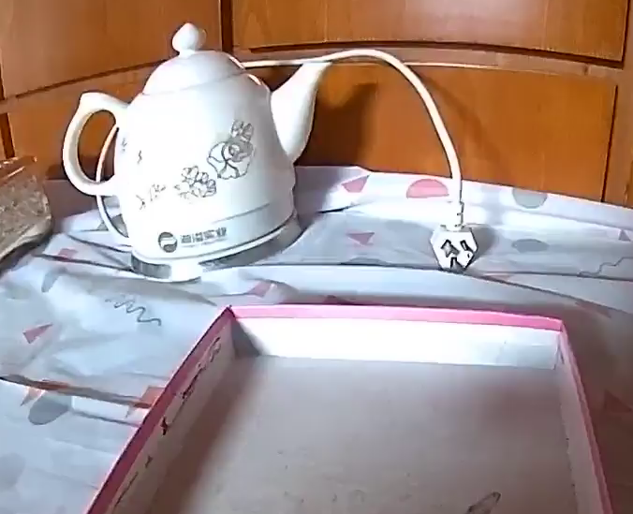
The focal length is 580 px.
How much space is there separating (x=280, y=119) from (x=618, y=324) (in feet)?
0.971

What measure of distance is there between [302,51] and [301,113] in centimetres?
12.5

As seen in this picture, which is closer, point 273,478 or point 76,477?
point 273,478

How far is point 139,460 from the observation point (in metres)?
0.227

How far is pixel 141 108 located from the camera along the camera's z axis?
17.26 inches

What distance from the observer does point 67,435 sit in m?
0.286

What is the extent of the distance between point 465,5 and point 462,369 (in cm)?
34.7

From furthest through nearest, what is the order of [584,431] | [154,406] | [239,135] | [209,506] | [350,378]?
[239,135]
[350,378]
[154,406]
[209,506]
[584,431]

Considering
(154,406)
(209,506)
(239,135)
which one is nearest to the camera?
(209,506)

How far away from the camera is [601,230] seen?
465mm

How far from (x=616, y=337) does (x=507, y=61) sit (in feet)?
0.931

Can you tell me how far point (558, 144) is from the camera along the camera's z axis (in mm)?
491

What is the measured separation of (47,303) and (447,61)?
40.2cm

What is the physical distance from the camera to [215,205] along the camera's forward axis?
0.440 metres

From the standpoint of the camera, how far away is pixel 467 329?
0.980ft

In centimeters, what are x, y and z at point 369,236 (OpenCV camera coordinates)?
(4.4, -1.7, 48.7)

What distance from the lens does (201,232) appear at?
1.466 ft

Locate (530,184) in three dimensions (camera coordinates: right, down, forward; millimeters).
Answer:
(194, -74, 514)

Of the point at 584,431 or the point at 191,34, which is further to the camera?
the point at 191,34

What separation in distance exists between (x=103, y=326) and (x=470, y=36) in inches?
15.11

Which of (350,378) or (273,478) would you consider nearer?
(273,478)

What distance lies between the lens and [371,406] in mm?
274

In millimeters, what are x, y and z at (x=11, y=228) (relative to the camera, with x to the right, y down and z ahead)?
(-330, -52, 565)
